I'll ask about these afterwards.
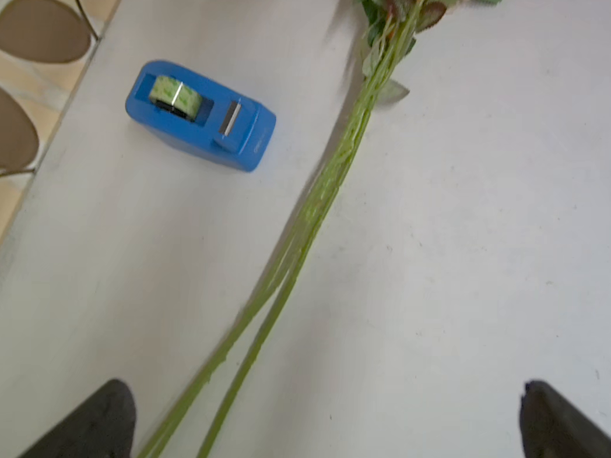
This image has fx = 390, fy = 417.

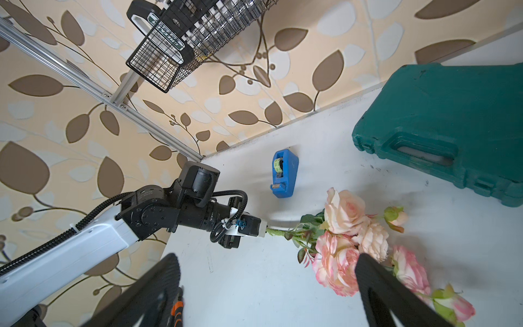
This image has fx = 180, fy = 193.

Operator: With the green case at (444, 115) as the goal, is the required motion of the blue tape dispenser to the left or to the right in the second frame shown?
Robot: right
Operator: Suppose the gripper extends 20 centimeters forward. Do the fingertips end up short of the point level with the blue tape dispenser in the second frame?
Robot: Yes
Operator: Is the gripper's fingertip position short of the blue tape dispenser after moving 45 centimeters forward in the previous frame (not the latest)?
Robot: No
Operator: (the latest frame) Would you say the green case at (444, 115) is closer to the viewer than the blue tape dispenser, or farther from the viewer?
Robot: closer
